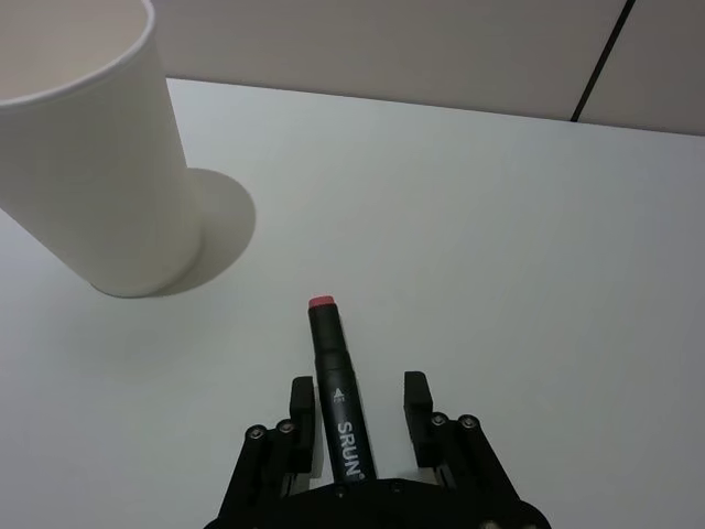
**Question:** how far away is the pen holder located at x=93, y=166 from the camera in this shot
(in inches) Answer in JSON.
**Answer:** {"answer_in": 5.7}

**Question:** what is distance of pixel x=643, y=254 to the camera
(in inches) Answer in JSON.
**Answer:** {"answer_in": 9.1}

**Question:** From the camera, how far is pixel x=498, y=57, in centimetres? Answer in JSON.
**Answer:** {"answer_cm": 27.0}

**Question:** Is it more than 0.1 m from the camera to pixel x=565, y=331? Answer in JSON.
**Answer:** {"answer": true}

